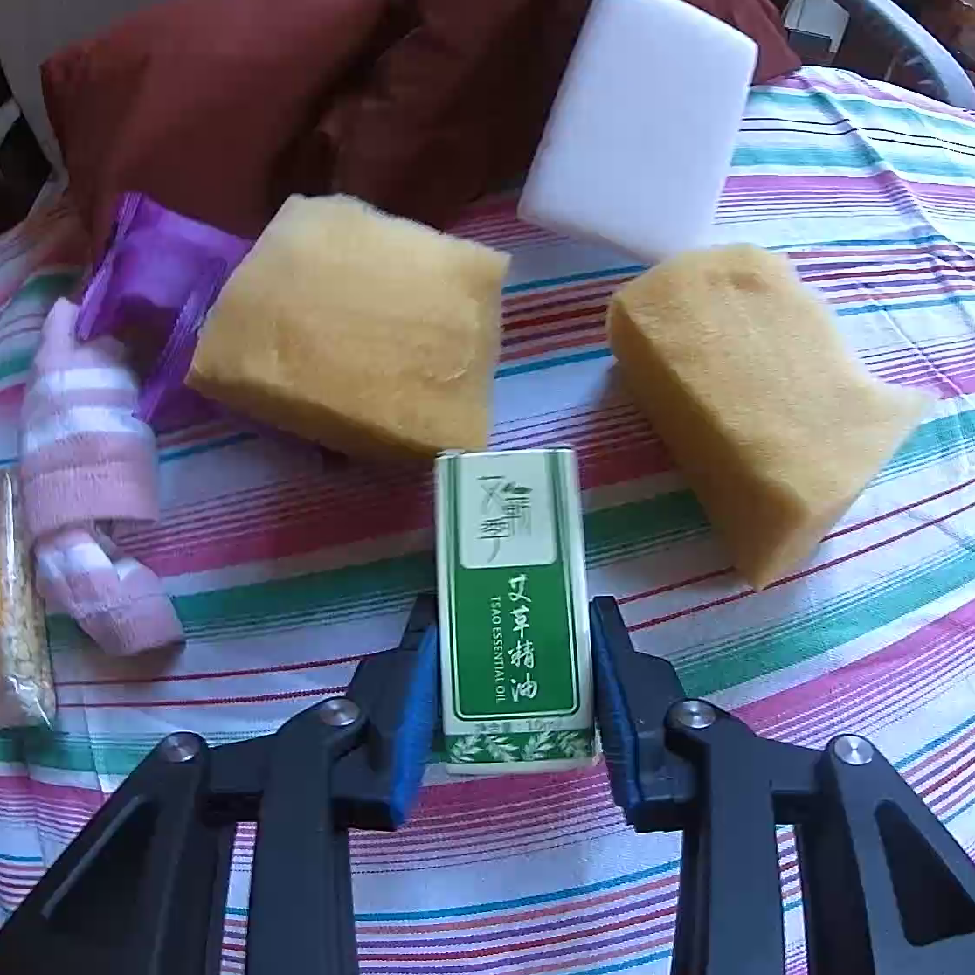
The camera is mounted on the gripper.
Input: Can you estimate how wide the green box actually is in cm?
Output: 3.0 cm
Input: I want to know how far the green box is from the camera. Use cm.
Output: 10.7 cm
